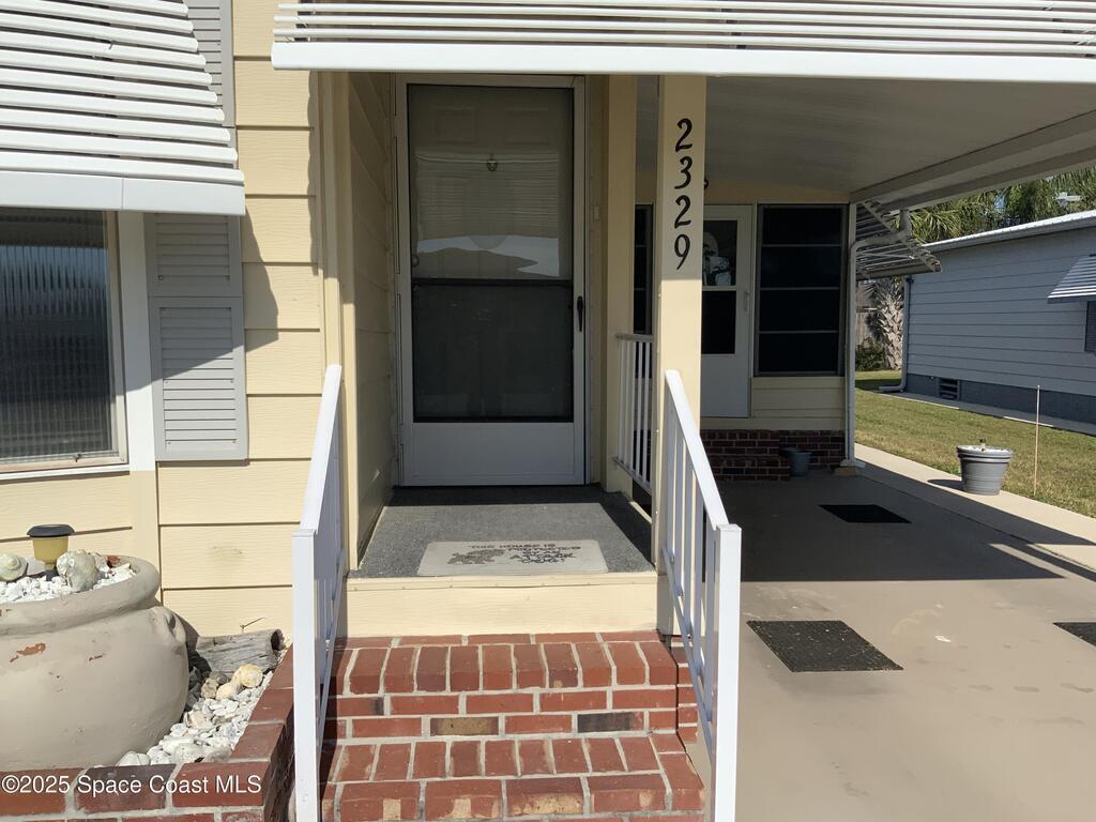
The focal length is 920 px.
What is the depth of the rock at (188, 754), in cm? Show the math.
Edge pixels: (171, 755), (204, 755)
Real size ≈ 7.8 cm
Size in the image = 204 - 171 = 33 px
Distance = focal length · real size / size in the image = 920 · 7.8 / 33 = 217.5 cm
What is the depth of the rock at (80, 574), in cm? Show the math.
Edge pixels: (56, 569), (99, 570)
Real size ≈ 11.1 cm
Size in the image = √((99 - 56)² + (570 - 569)²) = 43 px
Distance = focal length · real size / size in the image = 920 · 11.1 / 43 = 237.5 cm
